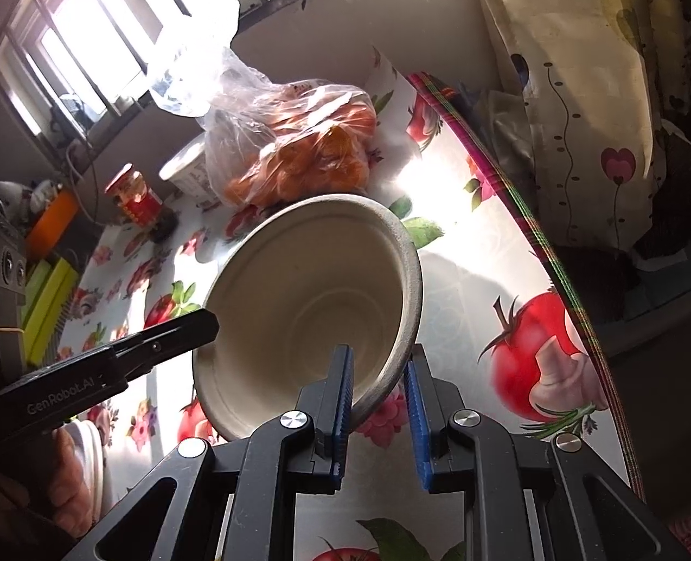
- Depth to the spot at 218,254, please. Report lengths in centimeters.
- 37.1 cm
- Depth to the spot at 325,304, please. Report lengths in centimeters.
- 19.9 cm
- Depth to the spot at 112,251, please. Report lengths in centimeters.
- 62.6 cm
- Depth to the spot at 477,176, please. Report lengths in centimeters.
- 21.3 cm
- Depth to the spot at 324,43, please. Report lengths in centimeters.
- 46.4 cm
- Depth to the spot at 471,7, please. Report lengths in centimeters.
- 39.3 cm
